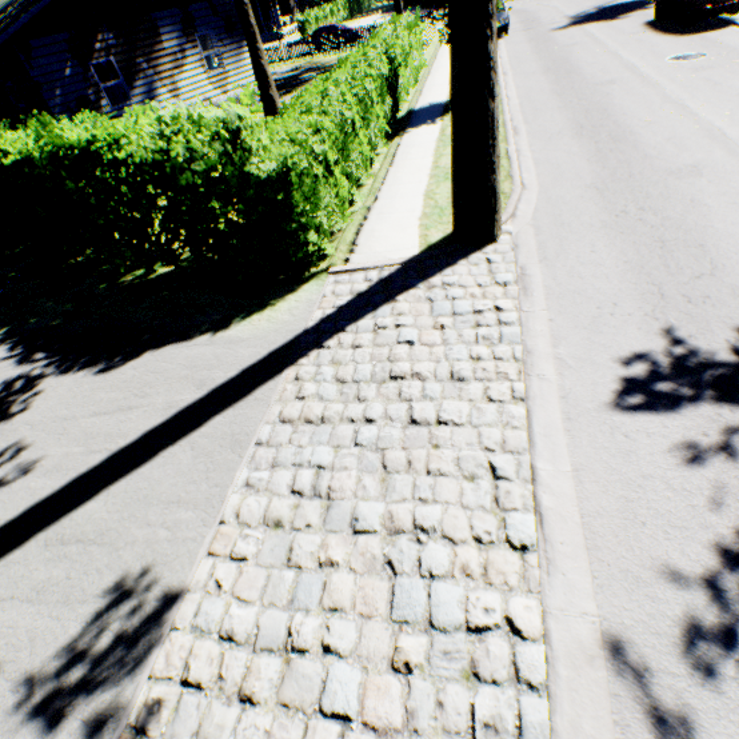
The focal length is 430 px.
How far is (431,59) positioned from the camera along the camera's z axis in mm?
23392

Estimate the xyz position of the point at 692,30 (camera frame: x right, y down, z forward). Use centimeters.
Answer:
(1333, -1401, 1774)

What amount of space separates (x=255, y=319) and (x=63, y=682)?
5.22 meters

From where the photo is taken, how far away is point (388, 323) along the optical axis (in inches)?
258

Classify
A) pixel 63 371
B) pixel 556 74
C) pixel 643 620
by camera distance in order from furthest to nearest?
pixel 556 74 > pixel 63 371 > pixel 643 620

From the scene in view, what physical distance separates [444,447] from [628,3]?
114 ft

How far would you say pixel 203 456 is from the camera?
5304 mm

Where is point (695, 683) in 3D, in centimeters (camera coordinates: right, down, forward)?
(225, 217, 297)

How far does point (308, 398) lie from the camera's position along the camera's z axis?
5.71 m

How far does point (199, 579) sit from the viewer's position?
4.14 metres

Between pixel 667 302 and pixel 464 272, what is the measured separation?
2.90 m

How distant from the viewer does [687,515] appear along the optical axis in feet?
12.4

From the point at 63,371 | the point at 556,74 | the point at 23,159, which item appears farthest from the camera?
the point at 556,74

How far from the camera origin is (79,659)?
12.5ft

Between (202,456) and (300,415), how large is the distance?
4.32 feet

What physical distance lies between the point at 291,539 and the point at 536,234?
668 centimetres

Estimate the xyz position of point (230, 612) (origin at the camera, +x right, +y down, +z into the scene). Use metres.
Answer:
(-1.26, 2.20, 3.84)

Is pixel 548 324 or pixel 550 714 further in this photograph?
pixel 548 324

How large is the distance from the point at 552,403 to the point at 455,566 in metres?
2.23

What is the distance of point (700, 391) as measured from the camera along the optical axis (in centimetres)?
470

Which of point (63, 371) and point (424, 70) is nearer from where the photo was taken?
point (63, 371)

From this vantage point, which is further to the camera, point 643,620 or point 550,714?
point 643,620

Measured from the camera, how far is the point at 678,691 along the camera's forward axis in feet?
9.68
